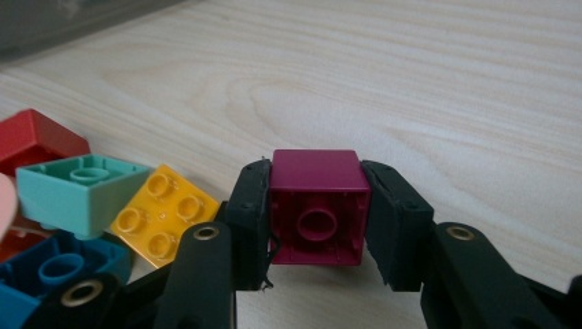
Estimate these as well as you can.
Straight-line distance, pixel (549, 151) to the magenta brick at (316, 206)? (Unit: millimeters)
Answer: Around 110 mm.
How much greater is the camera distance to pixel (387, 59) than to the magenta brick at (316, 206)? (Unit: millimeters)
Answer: Around 65 mm.
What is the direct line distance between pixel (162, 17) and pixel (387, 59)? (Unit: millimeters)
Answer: Around 134 mm.
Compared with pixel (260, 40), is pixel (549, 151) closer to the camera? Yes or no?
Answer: Yes.
